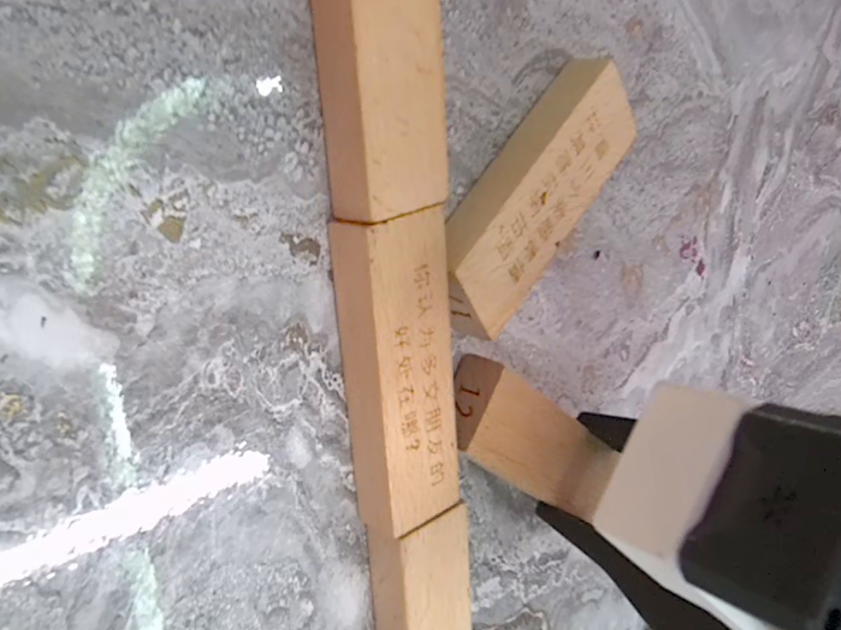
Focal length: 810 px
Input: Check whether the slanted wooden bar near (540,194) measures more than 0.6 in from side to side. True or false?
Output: true
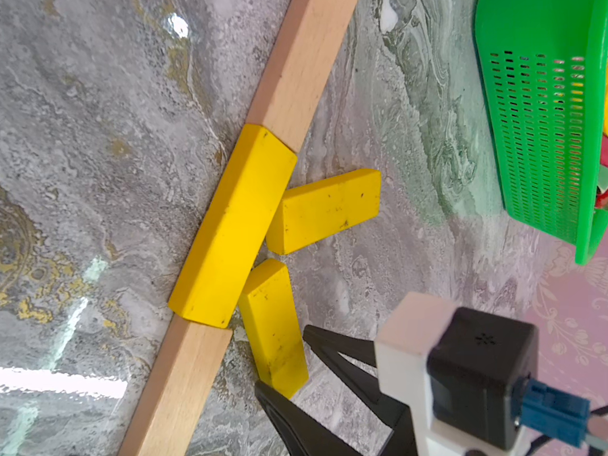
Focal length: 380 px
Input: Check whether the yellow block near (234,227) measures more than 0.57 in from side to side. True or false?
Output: true
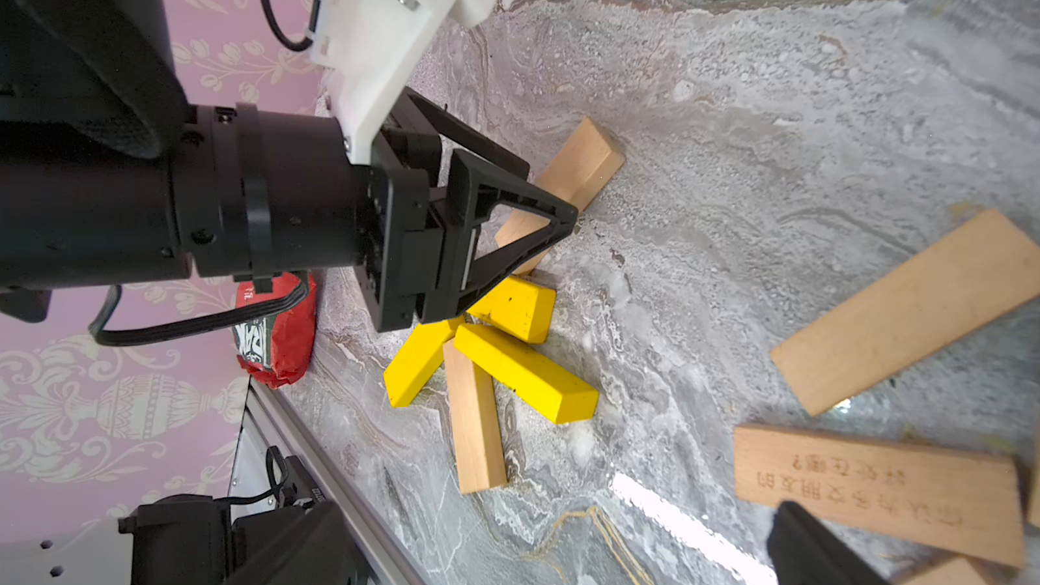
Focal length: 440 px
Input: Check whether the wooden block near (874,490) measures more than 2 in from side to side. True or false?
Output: false
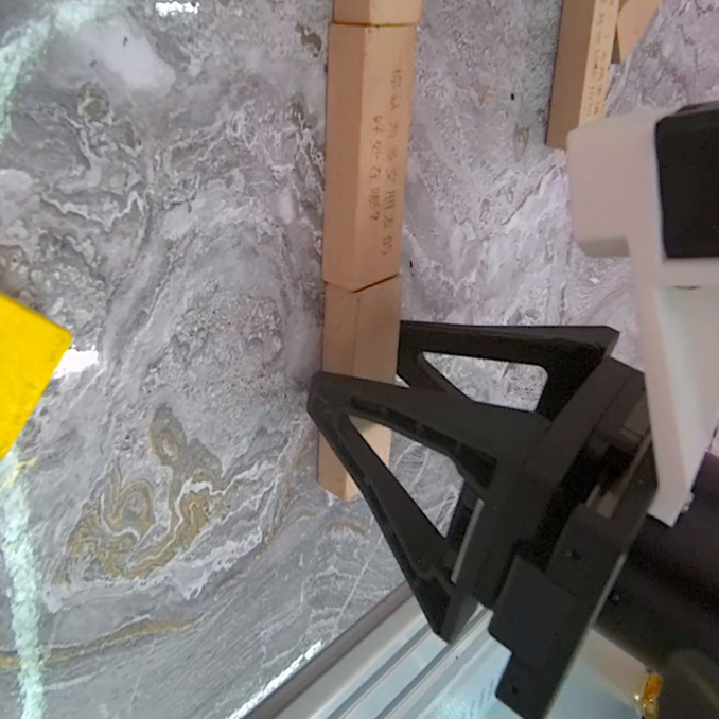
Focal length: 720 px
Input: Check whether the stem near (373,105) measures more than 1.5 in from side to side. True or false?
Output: false
